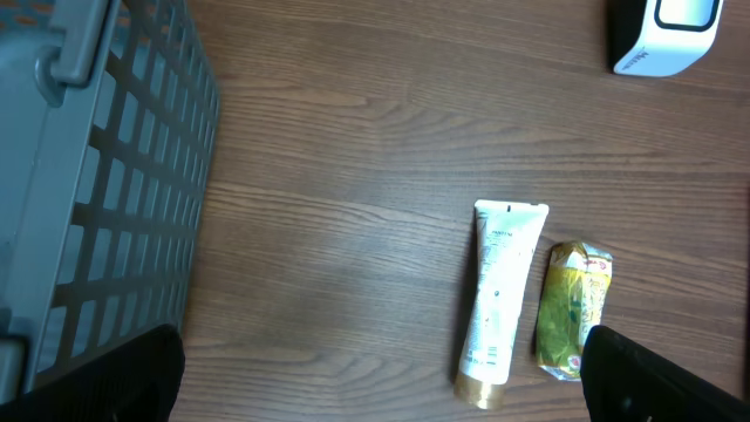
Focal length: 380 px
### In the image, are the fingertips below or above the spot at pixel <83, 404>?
The fingertips appear above the spot at pixel <83, 404> in the image.

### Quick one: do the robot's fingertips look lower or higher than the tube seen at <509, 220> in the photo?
In the photo, the robot's fingertips appear lower than the tube seen at <509, 220>.

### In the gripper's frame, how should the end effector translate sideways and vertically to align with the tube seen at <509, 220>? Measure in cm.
It's 13.9 centimetres to the right and 11.2 centimetres down.

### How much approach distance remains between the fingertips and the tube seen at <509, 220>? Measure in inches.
Roughly 11.2 inches.

